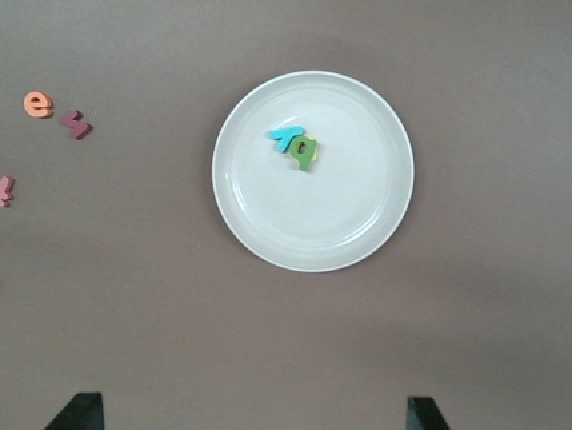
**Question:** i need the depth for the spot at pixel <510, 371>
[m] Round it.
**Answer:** 0.55 m

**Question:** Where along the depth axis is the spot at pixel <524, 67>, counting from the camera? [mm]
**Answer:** 497 mm

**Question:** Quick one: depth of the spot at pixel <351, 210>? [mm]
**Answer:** 528 mm

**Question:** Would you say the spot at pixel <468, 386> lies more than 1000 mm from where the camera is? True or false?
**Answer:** false

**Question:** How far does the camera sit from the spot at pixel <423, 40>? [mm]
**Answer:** 499 mm

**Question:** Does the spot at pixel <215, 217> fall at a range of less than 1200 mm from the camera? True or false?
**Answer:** true

